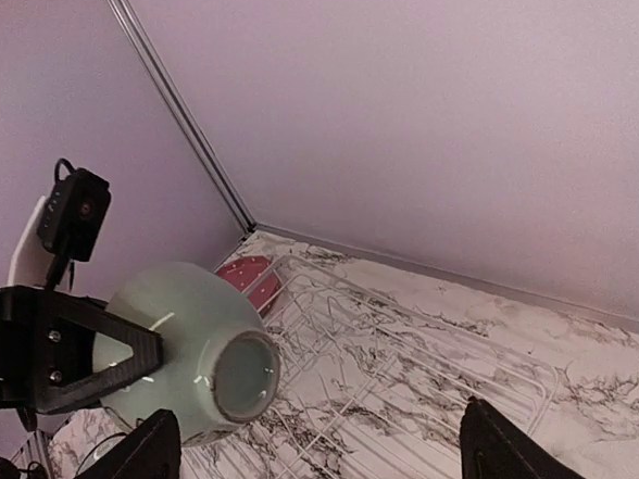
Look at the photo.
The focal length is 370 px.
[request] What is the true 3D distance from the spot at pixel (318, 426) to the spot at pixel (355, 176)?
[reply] about 35.7 cm
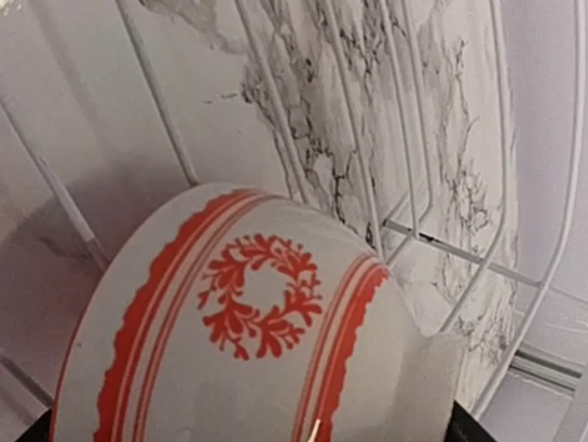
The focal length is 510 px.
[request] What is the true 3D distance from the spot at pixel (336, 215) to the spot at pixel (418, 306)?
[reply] about 12.0 cm
